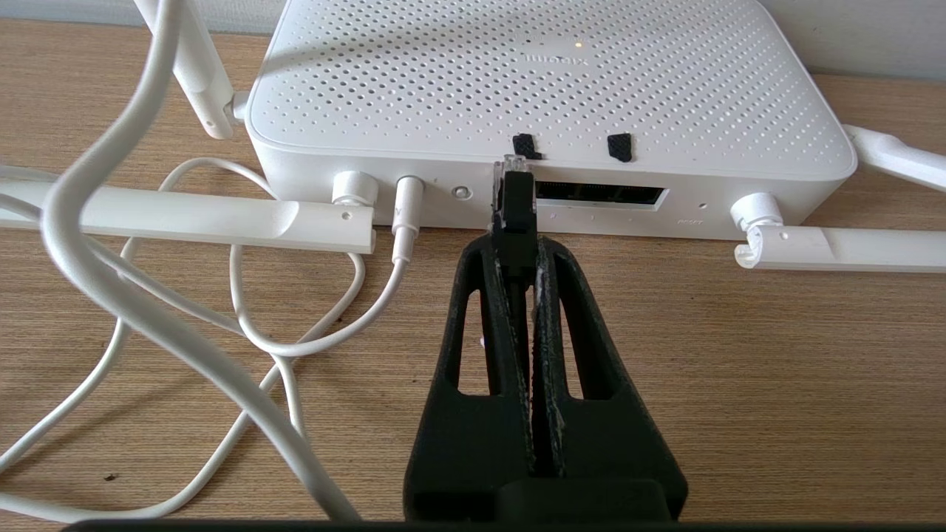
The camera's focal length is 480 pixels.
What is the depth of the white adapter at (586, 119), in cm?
16.2
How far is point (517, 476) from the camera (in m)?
0.069
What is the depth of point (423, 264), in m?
0.167
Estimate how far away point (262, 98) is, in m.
0.153
